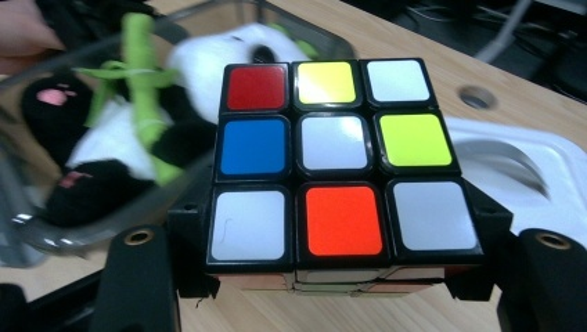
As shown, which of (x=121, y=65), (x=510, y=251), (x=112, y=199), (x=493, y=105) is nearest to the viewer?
(x=510, y=251)

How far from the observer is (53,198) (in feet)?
0.512

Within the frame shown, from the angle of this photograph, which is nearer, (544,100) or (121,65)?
(121,65)

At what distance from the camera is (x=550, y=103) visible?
1.271 ft

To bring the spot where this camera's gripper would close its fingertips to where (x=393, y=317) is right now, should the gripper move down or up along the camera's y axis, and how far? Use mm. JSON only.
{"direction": "down", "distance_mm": 110}

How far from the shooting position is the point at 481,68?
17.06 inches

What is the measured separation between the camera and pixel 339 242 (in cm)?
6.5

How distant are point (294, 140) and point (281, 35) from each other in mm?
202

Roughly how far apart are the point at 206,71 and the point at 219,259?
0.180 m

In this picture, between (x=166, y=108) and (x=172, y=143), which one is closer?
(x=172, y=143)

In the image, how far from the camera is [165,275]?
57 millimetres

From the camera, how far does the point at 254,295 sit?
0.792 feet

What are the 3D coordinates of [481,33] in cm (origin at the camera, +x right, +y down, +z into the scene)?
(106.2, -74.9, 167.6)

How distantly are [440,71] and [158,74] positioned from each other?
38.5 centimetres

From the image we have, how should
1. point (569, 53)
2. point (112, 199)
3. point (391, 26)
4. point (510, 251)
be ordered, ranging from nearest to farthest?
point (510, 251) < point (112, 199) < point (391, 26) < point (569, 53)

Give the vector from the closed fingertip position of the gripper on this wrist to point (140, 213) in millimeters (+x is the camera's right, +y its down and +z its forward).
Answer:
(-87, 16, 41)

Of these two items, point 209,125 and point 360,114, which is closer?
point 360,114

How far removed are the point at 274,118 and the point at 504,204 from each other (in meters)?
0.306

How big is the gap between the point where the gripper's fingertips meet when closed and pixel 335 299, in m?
0.164

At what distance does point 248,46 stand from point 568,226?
33.3cm

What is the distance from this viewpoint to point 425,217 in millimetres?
67

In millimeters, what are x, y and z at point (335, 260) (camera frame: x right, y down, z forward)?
(9, 20, 64)

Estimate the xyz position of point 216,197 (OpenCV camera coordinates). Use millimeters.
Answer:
(-18, 7, 72)

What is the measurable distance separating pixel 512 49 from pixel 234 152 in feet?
6.612

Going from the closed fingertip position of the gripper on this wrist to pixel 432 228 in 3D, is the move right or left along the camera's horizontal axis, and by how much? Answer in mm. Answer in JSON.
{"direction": "right", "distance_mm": 22}

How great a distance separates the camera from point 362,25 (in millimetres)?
502

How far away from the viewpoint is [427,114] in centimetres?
8.1
